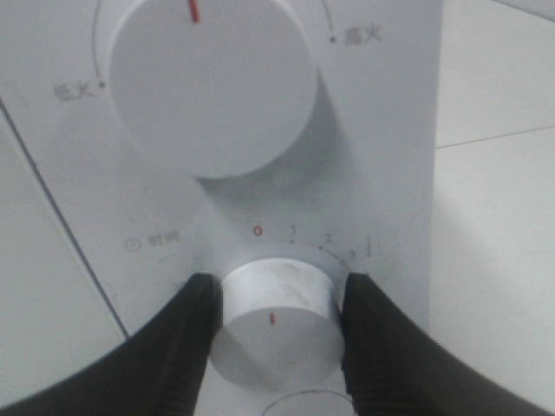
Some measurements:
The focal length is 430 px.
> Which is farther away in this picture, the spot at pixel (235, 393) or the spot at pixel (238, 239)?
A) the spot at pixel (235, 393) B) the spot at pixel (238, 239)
A)
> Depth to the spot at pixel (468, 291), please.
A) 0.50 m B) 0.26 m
B)
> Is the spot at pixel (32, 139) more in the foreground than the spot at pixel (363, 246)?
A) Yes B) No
A)
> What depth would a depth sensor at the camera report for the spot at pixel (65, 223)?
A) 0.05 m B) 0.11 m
B)
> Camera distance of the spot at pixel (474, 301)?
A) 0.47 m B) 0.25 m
B)
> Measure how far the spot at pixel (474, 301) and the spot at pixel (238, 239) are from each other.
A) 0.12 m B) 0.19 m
B)
